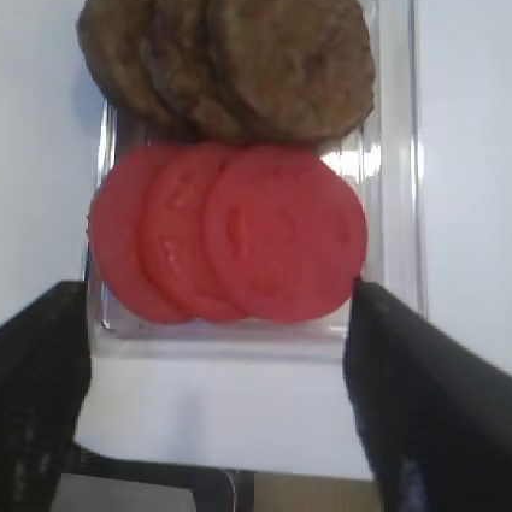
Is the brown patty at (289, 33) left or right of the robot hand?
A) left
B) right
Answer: B)
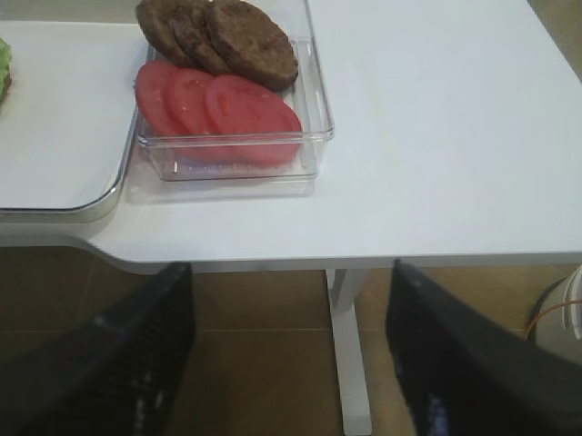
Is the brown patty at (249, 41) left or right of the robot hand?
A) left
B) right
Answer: A)
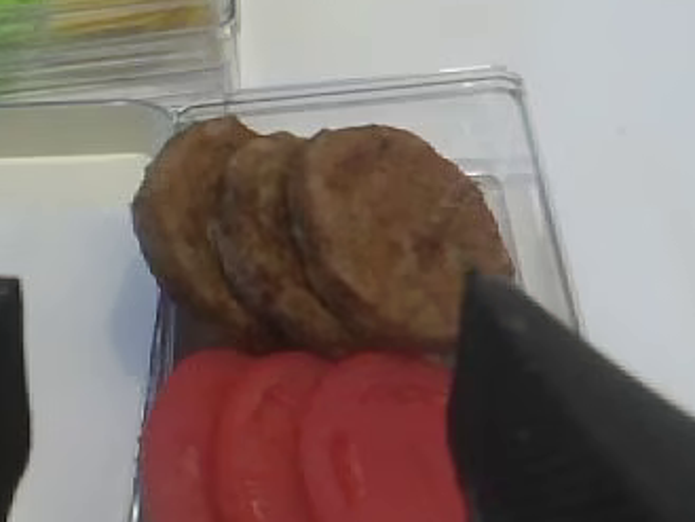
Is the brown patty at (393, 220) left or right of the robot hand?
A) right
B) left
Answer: A)
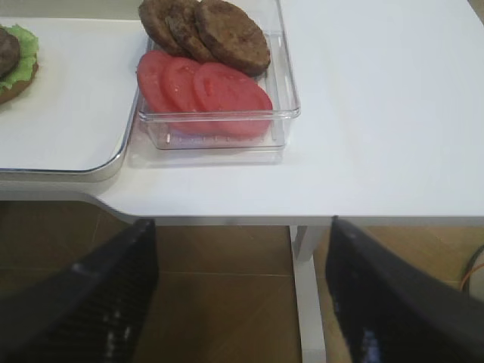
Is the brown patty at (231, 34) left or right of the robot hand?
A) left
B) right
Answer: A)
